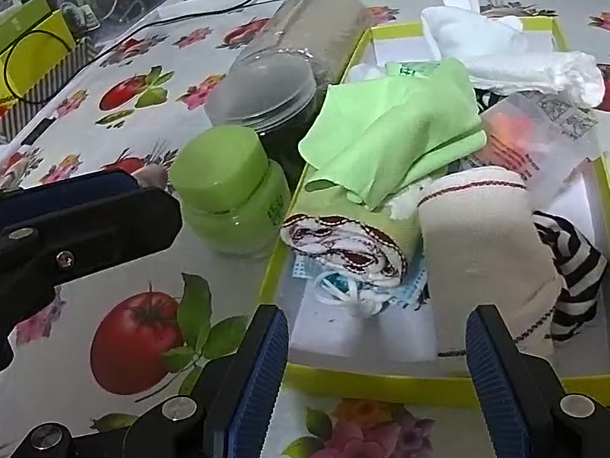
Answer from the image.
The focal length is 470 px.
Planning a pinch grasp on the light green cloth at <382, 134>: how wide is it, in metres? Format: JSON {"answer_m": 0.079}
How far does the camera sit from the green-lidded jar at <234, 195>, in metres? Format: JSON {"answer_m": 0.220}
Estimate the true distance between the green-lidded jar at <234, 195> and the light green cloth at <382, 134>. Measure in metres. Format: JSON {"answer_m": 0.088}
